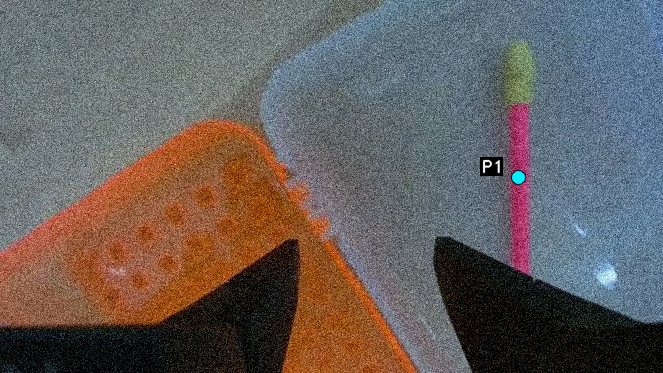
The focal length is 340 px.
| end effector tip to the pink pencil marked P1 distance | 8.8 centimetres |
